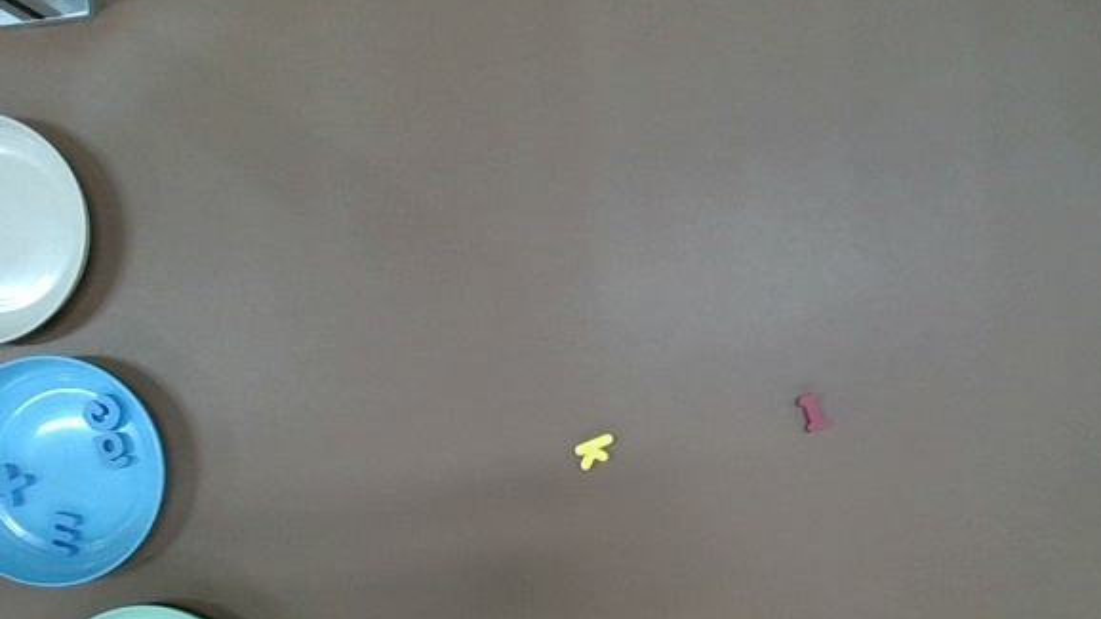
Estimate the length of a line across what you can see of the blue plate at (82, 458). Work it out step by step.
Physical size ≈ 18.8 cm
Opposite edges: (82, 362), (82, 581)
Apparent size = 581 - 362 = 219 px
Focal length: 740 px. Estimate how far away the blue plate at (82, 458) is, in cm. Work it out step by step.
Distance = focal length × physical size / apparent size = 740 × 18.8 / 219 = 63.5 cm
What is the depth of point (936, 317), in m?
0.622
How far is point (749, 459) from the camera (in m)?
0.630
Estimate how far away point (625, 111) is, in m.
0.623
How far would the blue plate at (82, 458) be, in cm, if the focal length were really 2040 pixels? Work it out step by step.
Distance = focal length × physical size / apparent size = 2040 × 18.8 / 219 = 175.1 cm
